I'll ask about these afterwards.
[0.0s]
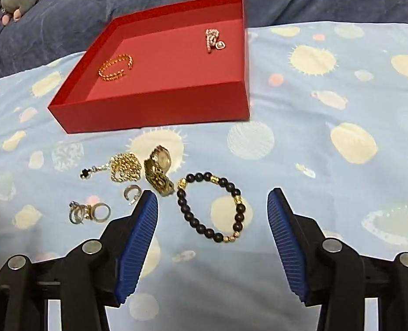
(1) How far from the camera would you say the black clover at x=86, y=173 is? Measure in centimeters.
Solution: 27.6 cm
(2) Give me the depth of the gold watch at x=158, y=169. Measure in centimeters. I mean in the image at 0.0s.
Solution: 25.2 cm
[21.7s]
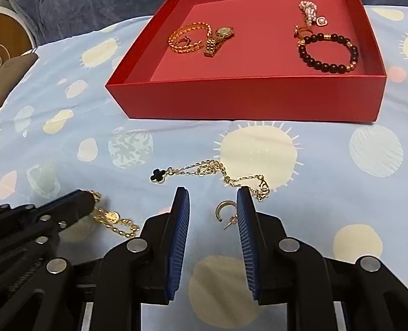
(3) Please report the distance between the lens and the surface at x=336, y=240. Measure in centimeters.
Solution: 15.8 cm
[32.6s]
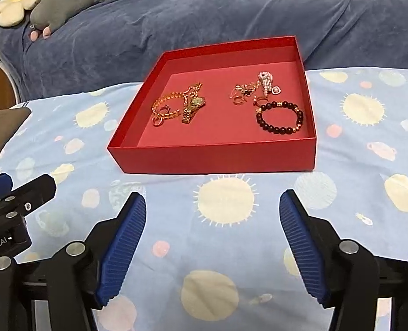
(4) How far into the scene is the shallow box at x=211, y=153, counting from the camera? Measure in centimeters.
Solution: 28.3 cm
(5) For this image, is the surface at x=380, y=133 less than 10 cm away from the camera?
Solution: No
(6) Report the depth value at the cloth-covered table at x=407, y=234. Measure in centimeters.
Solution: 20.3 cm
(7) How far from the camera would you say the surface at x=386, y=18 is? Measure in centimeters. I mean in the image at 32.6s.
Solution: 59.6 cm
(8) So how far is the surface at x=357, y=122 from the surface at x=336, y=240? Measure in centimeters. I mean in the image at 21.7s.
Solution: 9.9 cm
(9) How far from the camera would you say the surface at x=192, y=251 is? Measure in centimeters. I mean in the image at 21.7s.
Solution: 18.6 cm
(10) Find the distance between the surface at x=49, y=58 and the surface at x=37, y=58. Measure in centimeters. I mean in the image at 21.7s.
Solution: 6.5 cm
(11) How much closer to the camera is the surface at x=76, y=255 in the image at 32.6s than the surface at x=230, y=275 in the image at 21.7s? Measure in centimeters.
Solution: 9.2 cm
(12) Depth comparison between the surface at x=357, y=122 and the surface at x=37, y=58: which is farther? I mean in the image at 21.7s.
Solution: The surface at x=37, y=58
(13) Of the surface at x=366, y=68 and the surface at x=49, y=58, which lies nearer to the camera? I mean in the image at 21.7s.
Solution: The surface at x=366, y=68
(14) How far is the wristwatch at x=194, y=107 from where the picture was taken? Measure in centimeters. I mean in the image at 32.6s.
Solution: 39.2 cm
